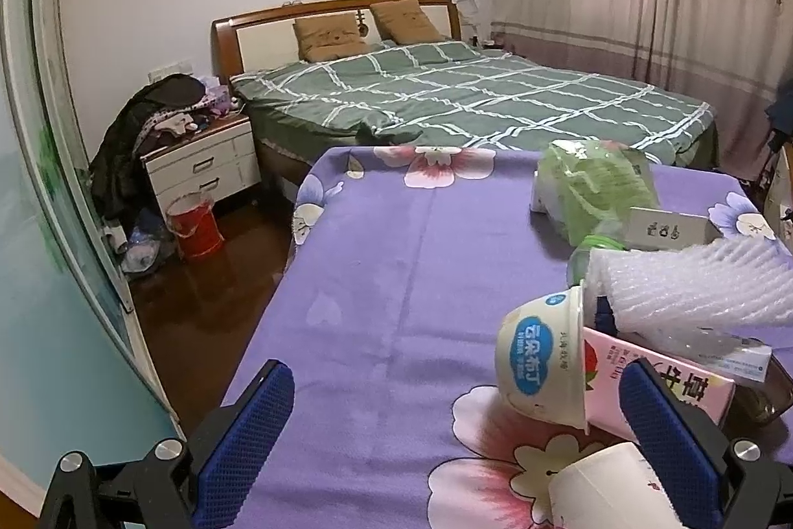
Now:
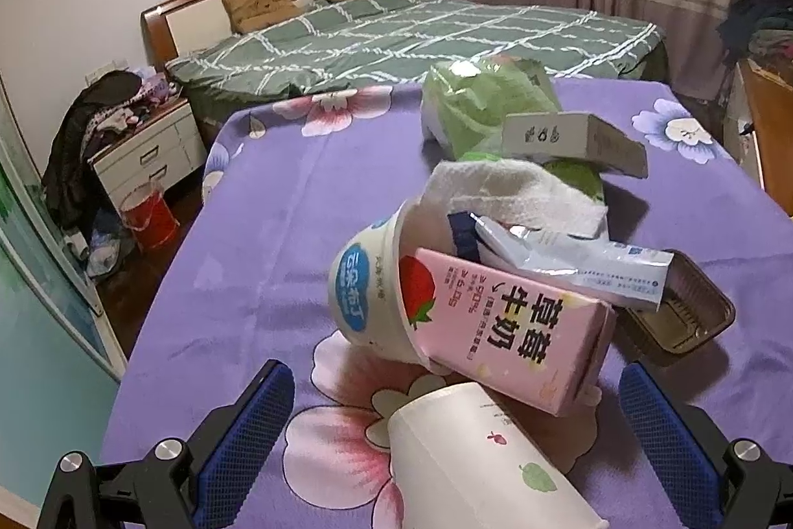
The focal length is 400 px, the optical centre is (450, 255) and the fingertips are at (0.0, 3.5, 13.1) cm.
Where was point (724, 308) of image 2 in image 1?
[790, 389]
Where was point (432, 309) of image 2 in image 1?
[594, 380]
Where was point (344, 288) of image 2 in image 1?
[521, 355]
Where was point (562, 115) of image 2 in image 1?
[682, 216]
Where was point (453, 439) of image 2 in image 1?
[625, 488]
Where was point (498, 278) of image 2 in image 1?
[656, 358]
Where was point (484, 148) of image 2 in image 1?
[604, 233]
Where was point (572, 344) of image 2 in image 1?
[715, 414]
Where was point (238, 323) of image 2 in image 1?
[365, 369]
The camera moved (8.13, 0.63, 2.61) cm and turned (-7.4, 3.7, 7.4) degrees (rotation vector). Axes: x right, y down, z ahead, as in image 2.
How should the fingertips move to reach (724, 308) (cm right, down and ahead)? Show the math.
Same point in image 1: (790, 389)
Lens distortion: too large to triangulate
Depth by eye ~ 20.7 cm
Right of the camera ~ 17.3 cm
Down from the camera ~ 3.3 cm
Offset = (right, down, depth) - fingertips = (17.3, 3.3, 20.7) - (0.0, 3.5, 13.1) = (17.3, -0.2, 7.6) cm
Would the fingertips close on that exact spot? no
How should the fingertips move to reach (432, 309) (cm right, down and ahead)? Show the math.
Same point in image 1: (594, 380)
Lens distortion: too large to triangulate
Depth by eye ~ 19.0 cm
Right of the camera = (x - centre x) * depth / focal length = (432 - 450) * 19.0 / 400 = -0.9 cm
Down from the camera = (y - centre y) * depth / focal length = (309 - 255) * 19.0 / 400 = 2.6 cm
Offset = (right, down, depth) - fingertips = (-0.9, 2.6, 19.0) - (0.0, 3.5, 13.1) = (-0.9, -0.9, 5.9) cm
Would the fingertips close on that exact spot? no
